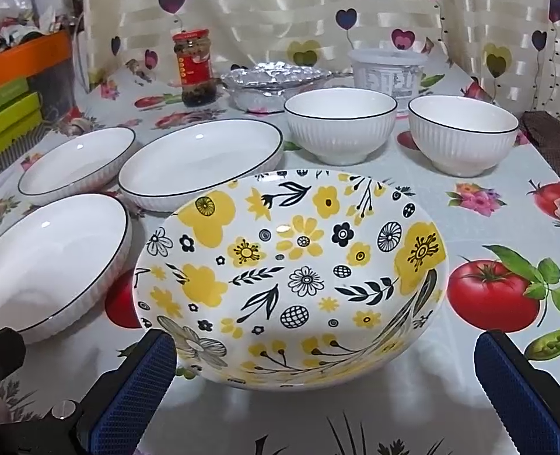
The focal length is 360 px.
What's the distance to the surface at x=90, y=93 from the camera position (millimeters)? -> 623 mm.
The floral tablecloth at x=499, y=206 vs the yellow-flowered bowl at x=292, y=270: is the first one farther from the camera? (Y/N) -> Y
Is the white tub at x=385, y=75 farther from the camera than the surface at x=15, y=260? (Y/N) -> Y
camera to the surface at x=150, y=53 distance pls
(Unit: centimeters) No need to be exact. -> About 71 cm from the camera.
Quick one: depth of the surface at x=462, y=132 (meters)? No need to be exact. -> I'd estimate 0.28 m.
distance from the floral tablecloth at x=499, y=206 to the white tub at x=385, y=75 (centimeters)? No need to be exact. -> roughly 25 cm
